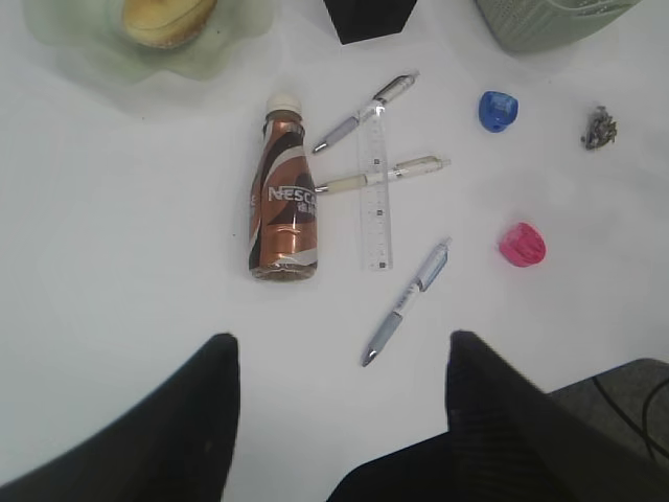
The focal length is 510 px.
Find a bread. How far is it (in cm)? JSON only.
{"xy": [157, 23], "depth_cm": 43.3}
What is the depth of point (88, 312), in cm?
41.4
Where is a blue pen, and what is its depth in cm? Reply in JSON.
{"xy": [435, 264], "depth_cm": 48.1}
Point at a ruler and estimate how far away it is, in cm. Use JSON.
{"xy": [374, 201], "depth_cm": 49.0}
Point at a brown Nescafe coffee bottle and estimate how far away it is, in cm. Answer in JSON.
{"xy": [284, 255], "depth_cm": 40.2}
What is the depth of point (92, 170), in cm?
44.5
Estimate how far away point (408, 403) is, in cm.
44.9
